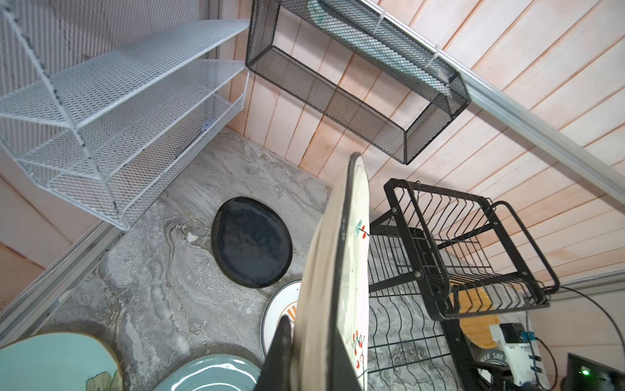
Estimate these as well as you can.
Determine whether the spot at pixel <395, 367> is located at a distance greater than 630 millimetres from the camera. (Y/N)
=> N.
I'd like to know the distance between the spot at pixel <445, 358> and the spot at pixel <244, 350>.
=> 474 millimetres.
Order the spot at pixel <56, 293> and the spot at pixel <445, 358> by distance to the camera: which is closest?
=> The spot at pixel <56, 293>.
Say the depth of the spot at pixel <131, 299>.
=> 368 millimetres.
